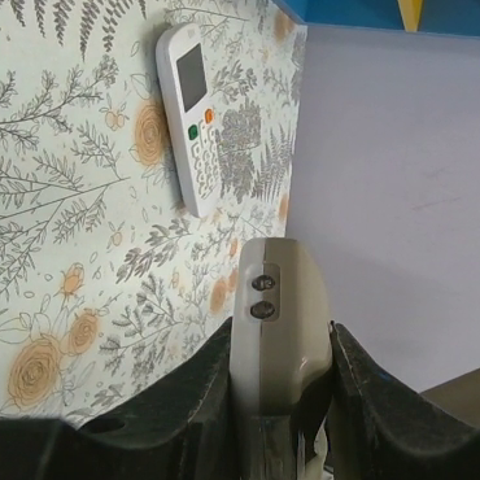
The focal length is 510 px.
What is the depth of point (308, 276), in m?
0.121
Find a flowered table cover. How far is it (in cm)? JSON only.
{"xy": [56, 280], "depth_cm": 28.6}
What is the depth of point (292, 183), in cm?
76.8
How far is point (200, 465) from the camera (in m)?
0.072
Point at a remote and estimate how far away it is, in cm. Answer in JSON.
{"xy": [179, 60], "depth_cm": 33.0}
